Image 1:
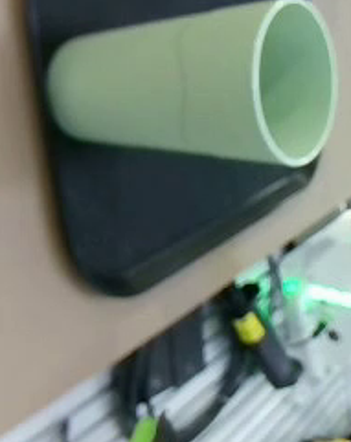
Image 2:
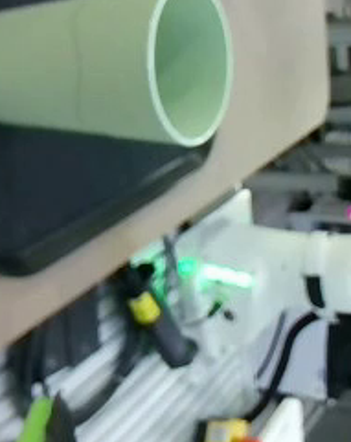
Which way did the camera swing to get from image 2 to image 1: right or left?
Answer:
left
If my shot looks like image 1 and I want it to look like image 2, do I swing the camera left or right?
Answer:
right
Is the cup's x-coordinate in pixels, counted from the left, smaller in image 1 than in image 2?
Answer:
no
